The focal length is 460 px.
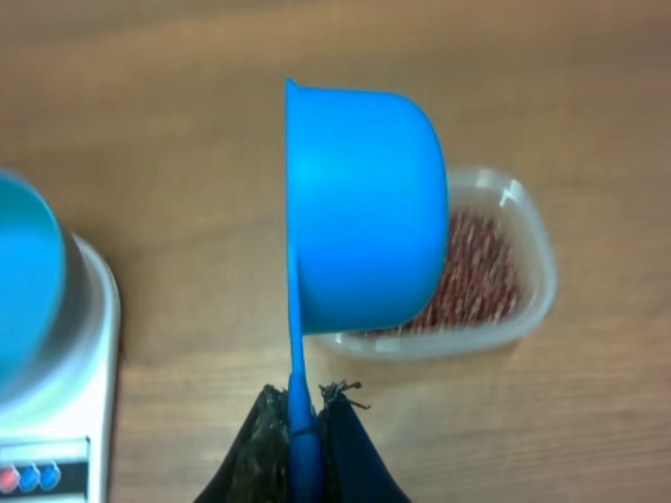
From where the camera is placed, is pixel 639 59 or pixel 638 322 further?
pixel 639 59

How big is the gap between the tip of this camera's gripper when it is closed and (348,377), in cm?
25.2

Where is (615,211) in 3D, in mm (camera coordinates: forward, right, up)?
(387, 234, 33)

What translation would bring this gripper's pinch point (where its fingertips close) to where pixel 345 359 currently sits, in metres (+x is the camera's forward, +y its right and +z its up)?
(0.250, 0.012, -0.048)

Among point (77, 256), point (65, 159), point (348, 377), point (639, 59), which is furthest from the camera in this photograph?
point (639, 59)

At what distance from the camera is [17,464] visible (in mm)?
300

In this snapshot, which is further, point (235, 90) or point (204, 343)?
point (235, 90)

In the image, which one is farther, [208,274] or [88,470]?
[208,274]

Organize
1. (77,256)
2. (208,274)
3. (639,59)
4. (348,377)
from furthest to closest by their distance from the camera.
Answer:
(639,59), (208,274), (348,377), (77,256)

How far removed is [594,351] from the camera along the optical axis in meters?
0.34

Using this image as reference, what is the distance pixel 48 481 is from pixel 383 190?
0.33 meters

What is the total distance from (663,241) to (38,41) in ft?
2.10

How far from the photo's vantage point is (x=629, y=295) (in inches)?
14.18

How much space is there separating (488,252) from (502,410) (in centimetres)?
11.4

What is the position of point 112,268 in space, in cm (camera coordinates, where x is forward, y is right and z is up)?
(37.4, -18.8, -1.5)

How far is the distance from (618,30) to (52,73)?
1.913 feet

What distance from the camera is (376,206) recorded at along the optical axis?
106 millimetres

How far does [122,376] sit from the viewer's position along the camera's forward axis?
1.119 ft

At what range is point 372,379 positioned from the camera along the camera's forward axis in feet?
1.11

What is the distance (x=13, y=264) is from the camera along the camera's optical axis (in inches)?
13.05

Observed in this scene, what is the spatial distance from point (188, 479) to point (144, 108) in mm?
338

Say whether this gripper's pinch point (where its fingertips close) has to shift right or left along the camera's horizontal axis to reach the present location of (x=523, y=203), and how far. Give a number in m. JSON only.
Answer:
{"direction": "right", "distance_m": 0.131}

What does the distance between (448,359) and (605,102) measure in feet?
0.95

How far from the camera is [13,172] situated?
413mm

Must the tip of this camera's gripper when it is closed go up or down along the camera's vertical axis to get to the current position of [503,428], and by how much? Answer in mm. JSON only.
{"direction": "down", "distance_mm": 91}

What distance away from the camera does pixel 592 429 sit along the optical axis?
1.065 feet

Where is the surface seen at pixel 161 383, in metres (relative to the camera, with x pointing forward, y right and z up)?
(0.339, -0.133, -0.100)
